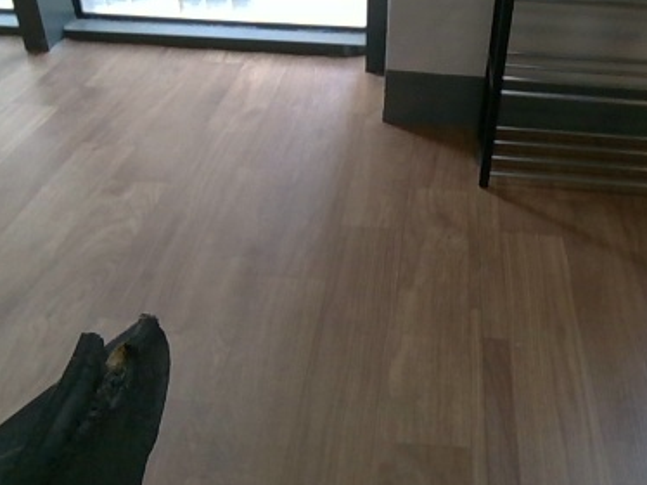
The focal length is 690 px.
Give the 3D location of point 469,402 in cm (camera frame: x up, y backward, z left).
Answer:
(-17.3, -74.9, -15.9)

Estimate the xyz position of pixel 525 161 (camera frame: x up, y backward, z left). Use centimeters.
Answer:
(13.5, -112.9, -33.8)

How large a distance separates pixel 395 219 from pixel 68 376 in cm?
95.2

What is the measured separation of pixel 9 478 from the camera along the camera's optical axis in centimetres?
7.1

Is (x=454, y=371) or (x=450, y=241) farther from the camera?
(x=450, y=241)

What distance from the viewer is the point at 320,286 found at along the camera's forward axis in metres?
0.909

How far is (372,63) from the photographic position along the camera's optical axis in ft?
4.862

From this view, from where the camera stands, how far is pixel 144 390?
0.093 meters

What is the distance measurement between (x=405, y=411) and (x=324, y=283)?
229mm

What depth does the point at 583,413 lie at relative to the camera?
73.0 cm

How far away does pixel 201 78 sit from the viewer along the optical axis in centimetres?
145.5

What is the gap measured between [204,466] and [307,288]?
0.901 feet

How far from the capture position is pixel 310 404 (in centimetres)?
75.8

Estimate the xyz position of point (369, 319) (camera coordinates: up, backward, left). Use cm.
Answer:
(-9.4, -85.7, -5.8)

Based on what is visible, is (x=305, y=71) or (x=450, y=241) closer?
(x=450, y=241)

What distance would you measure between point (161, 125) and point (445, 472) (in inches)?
33.88

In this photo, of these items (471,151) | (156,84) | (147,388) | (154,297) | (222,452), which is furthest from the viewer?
(156,84)

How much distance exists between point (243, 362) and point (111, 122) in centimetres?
69.2

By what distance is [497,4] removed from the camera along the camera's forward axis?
110.3 cm

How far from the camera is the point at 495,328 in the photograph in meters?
0.835

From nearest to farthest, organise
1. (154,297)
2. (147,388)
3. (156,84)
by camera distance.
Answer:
(147,388), (154,297), (156,84)

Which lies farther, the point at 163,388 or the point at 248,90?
the point at 248,90

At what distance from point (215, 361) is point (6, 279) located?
0.333 meters
